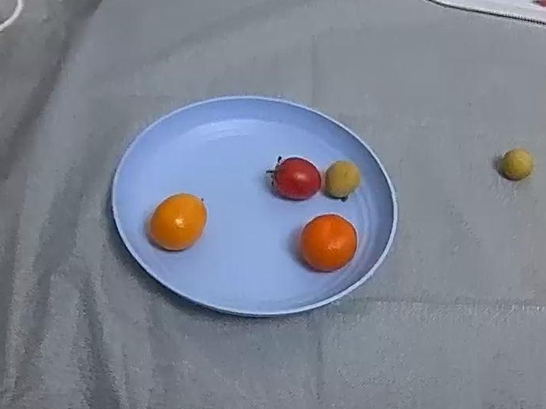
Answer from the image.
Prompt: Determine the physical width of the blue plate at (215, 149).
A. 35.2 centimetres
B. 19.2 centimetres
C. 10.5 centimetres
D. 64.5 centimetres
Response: B

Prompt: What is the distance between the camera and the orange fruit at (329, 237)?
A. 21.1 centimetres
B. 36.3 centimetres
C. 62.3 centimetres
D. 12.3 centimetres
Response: B

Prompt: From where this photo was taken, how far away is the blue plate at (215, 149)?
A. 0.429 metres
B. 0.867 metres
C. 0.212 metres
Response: A

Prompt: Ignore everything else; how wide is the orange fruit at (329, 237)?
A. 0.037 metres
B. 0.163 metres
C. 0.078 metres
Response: A

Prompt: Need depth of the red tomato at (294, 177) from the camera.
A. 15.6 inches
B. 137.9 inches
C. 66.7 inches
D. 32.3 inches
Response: A

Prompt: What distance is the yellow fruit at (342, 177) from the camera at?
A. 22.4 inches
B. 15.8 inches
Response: B

